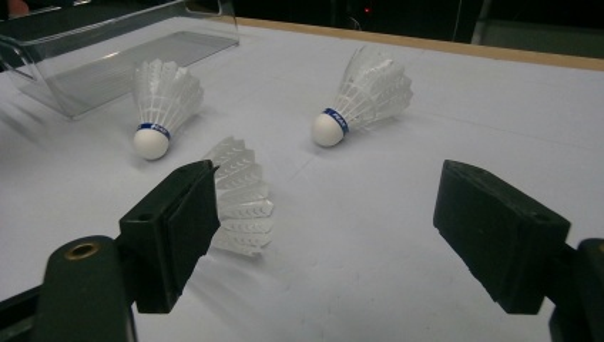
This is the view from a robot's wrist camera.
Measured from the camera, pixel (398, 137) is 24.4 cm away.
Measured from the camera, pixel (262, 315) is 14.6 cm away.
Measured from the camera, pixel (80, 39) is 28.8 cm away.
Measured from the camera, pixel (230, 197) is 17.0 cm away.
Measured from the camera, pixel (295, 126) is 27.1 cm away.
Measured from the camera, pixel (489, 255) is 6.8 cm away.
